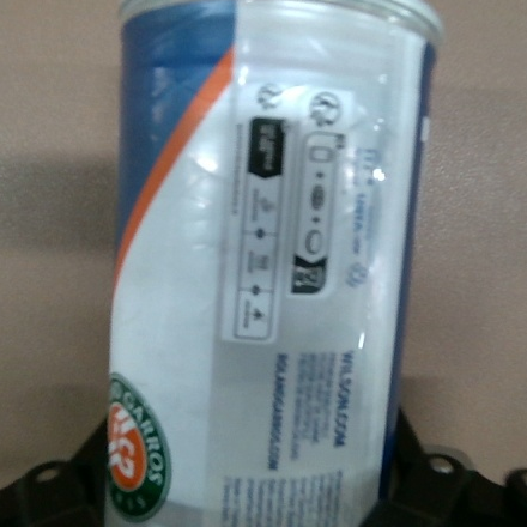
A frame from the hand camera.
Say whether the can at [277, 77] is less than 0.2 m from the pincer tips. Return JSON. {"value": true}
